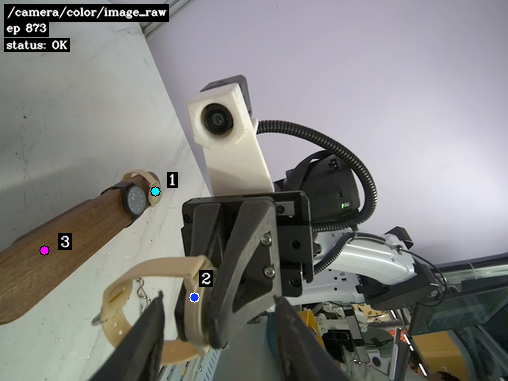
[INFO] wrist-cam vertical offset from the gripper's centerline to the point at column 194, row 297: 0.009 m up
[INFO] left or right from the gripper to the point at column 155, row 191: left
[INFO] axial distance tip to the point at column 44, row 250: 0.088 m
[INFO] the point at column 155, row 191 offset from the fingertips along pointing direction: 0.244 m
